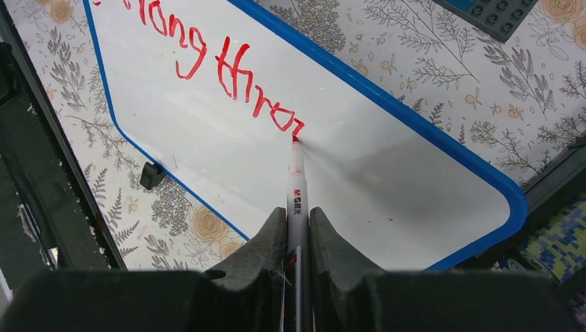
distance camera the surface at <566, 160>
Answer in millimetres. 271 mm
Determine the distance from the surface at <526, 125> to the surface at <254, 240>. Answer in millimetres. 313 mm
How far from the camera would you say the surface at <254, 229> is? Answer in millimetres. 289 mm
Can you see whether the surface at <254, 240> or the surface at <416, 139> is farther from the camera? the surface at <416, 139>
